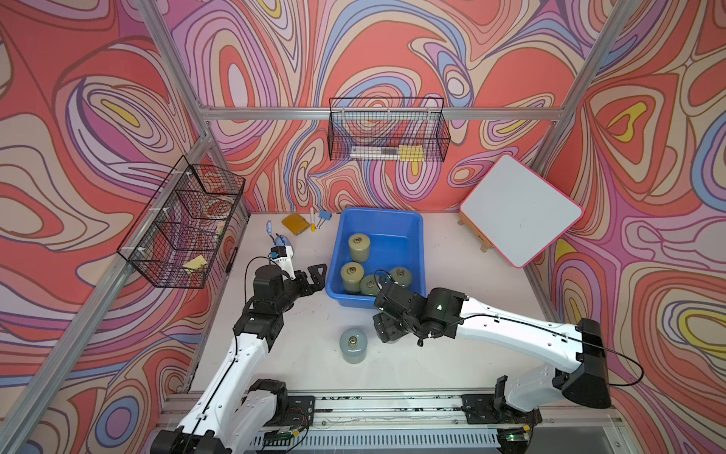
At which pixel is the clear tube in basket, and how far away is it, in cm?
(376, 153), 83.6 cm
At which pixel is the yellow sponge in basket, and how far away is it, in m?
(199, 261), 0.727 m
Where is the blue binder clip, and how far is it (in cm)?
(323, 215), 120.9 cm
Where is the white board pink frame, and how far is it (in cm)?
(520, 218), 97.8 cm
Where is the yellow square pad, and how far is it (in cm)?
(295, 223), 118.0 cm
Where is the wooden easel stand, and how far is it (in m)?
(464, 219), 1.132 m
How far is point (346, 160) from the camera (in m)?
1.07
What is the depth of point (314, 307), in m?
0.95
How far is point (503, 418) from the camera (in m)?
0.66
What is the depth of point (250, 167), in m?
1.08
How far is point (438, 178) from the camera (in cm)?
113.7
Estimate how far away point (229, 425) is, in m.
0.45
